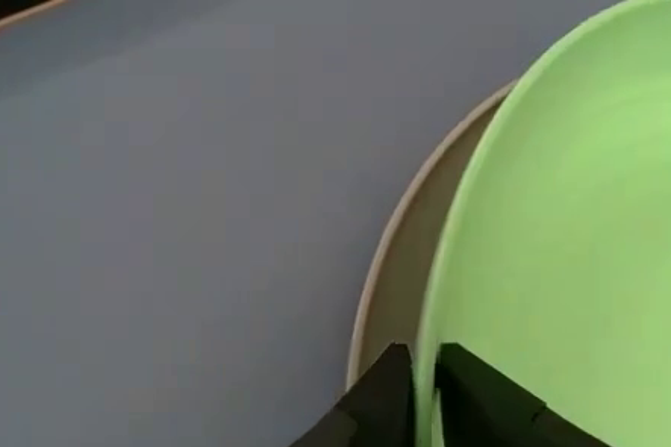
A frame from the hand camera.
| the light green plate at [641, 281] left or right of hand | right |
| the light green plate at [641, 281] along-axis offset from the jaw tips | 1.3in |
